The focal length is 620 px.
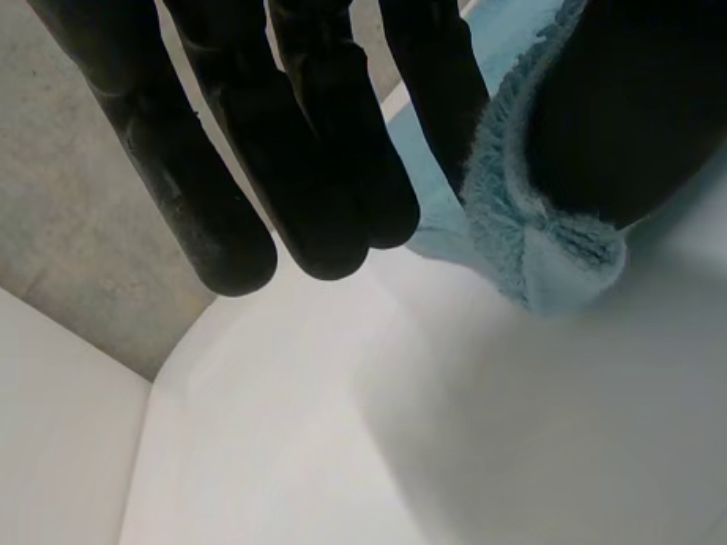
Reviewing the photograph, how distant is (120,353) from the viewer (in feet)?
2.02

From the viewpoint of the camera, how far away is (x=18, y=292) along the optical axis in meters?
0.58

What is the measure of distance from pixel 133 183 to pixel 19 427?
0.822ft

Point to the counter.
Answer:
(445, 500)

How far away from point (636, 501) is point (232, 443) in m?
0.25

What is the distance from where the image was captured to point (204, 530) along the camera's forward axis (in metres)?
0.28

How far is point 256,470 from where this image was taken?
0.933 ft

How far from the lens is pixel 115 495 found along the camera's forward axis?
41.5 centimetres

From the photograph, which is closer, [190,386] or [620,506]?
[620,506]

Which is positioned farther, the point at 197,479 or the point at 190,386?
the point at 190,386

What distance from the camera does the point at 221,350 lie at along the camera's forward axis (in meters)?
0.47

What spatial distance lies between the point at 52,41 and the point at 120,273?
209mm

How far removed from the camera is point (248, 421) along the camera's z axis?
1.087 ft

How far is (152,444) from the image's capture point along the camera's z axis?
44.9cm

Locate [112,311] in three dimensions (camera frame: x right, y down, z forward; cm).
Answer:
(-24.1, 3.8, 60.8)

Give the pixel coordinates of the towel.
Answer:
[549,249]

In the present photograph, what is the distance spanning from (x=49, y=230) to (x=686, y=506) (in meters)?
0.59

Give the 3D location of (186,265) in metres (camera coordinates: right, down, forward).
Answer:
(-0.171, -0.007, 0.614)
